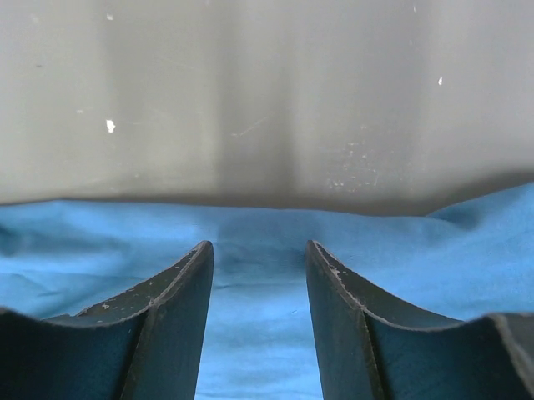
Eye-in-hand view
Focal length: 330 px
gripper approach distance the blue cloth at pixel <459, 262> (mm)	5
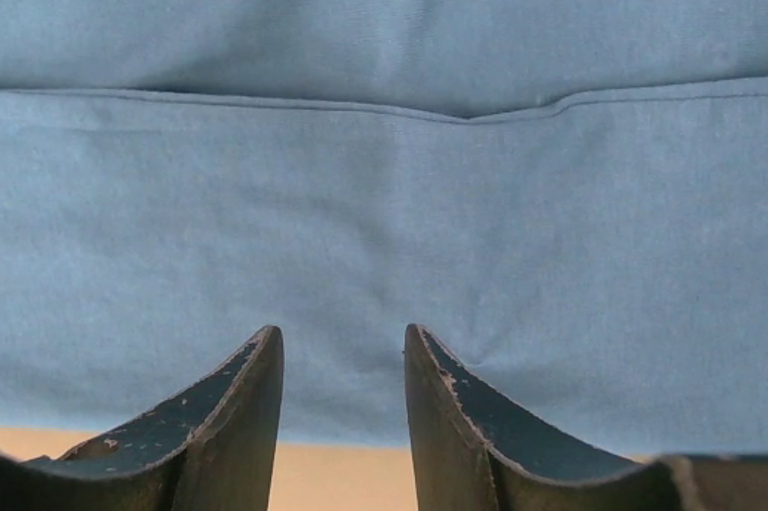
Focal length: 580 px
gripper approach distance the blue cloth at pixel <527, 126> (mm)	61
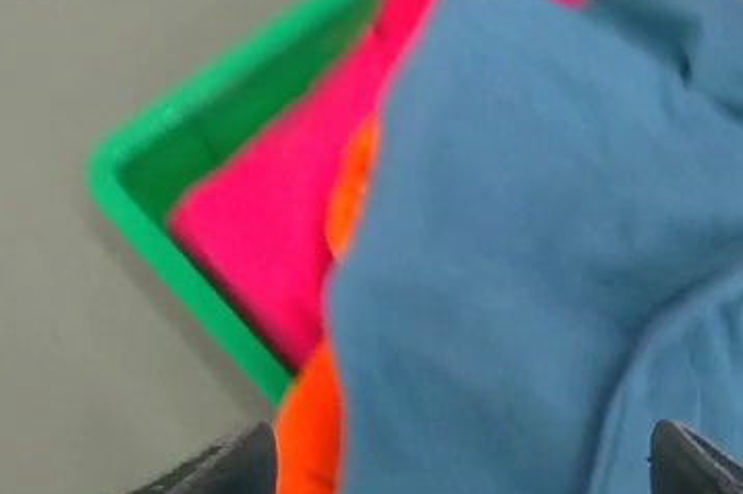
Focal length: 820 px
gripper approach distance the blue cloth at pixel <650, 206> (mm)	89
